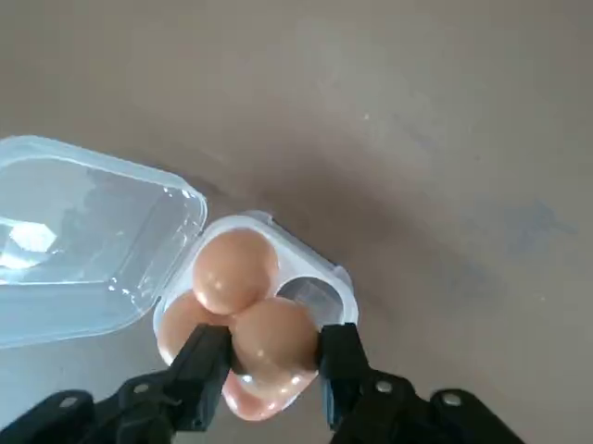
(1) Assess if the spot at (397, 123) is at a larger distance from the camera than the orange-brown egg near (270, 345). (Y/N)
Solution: Y.
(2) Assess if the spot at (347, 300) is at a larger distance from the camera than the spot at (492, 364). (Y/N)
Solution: N.
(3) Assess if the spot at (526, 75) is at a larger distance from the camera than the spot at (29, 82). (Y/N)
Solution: N.
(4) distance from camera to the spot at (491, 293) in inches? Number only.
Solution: 8.8
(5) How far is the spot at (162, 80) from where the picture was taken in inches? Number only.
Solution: 8.8
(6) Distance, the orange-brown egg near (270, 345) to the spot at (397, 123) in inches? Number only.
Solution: 5.9
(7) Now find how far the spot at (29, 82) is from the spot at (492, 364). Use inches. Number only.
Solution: 14.1
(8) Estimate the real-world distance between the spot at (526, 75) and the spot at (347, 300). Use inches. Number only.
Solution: 6.3
